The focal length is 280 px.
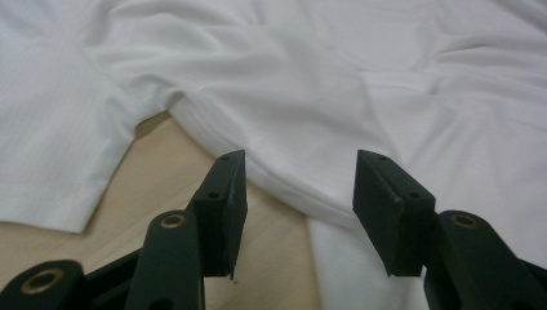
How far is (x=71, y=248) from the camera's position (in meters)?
0.118

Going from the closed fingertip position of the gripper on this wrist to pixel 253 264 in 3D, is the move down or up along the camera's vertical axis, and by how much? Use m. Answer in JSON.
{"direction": "down", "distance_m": 0.040}

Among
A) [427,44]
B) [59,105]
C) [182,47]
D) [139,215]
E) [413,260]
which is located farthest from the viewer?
[427,44]

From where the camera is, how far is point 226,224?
72mm

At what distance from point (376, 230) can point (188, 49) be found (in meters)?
0.153

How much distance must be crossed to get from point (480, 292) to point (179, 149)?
5.20 inches

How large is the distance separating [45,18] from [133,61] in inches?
2.84

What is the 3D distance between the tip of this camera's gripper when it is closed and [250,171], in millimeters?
26

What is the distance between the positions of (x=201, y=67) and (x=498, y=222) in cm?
18.3

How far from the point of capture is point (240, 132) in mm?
141

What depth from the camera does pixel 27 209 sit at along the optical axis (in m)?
0.122

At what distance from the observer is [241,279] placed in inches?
4.68

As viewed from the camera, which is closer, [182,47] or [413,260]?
[413,260]

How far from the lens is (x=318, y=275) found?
123 mm

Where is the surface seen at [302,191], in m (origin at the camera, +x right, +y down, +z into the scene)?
(0.014, 0.017, 0.133)

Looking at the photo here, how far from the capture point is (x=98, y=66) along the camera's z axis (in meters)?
0.161

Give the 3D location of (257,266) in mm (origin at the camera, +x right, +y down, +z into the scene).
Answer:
(-7, 49, 122)

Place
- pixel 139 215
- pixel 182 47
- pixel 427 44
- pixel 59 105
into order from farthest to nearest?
pixel 427 44 → pixel 182 47 → pixel 59 105 → pixel 139 215

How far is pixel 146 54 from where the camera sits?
170 mm

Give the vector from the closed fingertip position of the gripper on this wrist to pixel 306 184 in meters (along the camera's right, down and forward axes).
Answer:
(0.005, 0.006, 0.014)

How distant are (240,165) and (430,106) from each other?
14.1cm

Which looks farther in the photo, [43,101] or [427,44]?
[427,44]

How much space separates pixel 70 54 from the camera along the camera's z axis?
16.5 centimetres

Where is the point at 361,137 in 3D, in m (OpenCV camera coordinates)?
(0.050, -0.010, 0.158)

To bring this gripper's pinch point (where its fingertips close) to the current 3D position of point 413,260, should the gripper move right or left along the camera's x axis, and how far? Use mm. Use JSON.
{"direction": "right", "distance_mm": 27}

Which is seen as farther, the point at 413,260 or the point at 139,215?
the point at 139,215

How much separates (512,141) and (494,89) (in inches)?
1.74
